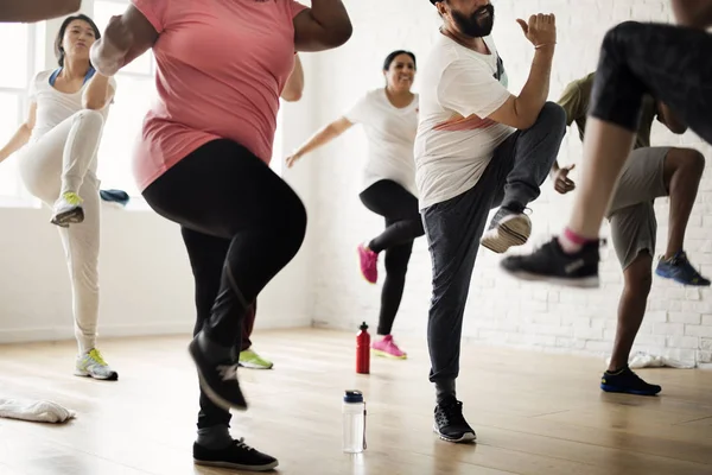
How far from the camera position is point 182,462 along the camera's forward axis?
263 centimetres

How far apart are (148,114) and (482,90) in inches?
41.0

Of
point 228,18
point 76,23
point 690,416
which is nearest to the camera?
point 228,18

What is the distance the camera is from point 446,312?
300 cm

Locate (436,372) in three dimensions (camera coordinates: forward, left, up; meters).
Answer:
(3.04, -0.27, -0.46)

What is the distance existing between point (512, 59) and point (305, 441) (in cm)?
406

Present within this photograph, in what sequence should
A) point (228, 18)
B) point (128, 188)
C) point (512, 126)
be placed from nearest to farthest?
point (228, 18) < point (512, 126) < point (128, 188)

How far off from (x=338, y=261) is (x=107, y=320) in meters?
2.03

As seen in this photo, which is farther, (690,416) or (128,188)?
(128,188)

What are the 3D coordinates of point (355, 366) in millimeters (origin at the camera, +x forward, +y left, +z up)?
(5086, 3, -733)

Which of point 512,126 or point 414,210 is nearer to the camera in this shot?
point 512,126

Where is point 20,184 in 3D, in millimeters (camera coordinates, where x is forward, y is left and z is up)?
(6438, 2416, 381)

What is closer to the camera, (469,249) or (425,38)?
(469,249)

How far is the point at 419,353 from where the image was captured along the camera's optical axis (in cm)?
582

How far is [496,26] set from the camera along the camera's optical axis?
6457 mm

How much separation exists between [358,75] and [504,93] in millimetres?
4793

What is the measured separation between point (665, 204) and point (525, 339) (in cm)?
134

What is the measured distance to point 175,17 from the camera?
234 centimetres

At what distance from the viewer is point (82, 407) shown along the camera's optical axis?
11.6 feet

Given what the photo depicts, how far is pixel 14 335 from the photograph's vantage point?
604 cm

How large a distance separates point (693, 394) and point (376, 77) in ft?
13.0

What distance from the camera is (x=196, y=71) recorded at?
2346 mm

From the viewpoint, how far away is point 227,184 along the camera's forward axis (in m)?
2.20
